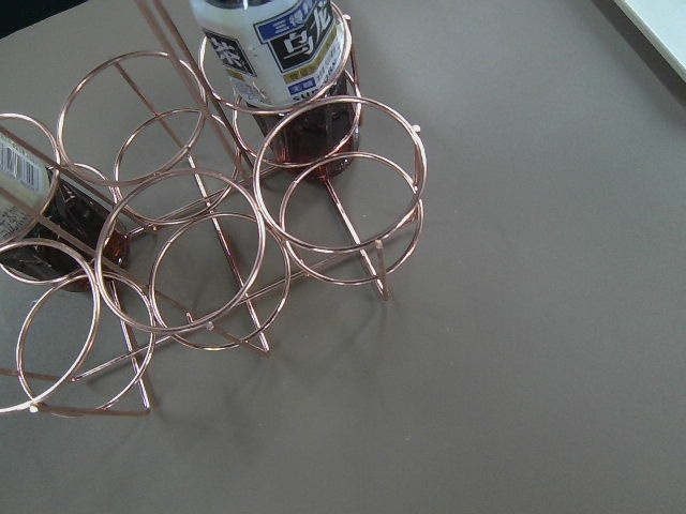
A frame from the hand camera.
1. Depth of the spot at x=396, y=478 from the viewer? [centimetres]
30.8 cm
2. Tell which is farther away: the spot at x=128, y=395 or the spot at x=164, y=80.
the spot at x=164, y=80
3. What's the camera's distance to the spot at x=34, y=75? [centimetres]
44.3 cm
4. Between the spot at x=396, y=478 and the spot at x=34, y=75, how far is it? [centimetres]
45.1 cm
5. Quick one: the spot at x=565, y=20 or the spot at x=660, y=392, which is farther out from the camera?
the spot at x=565, y=20
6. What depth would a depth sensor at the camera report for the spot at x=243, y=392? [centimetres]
33.5 cm
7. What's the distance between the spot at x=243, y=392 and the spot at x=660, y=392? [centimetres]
26.4 cm
